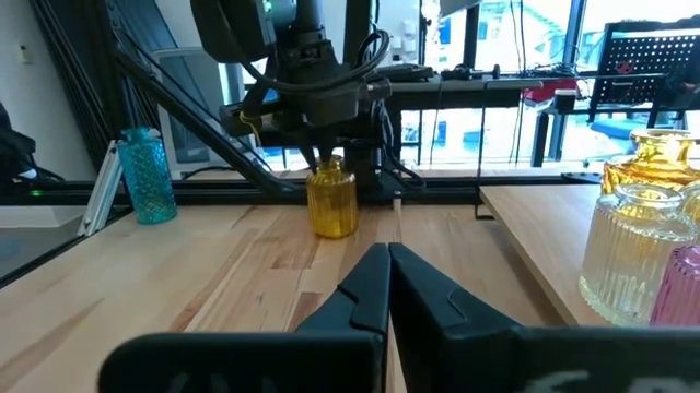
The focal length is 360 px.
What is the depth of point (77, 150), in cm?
260.6
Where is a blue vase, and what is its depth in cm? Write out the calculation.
Location: (142, 152)
Opposite edges: (135, 129), (160, 222)
Size in pixels = sqrt((160 - 135)^2 + (222 - 129)^2) = 96 px
True size ≈ 13.5 cm
Distance from the camera = focal length * true size / size in pixels = 360 * 13.5 / 96 = 50.6 cm
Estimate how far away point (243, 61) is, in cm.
27.3
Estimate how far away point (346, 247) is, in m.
0.423
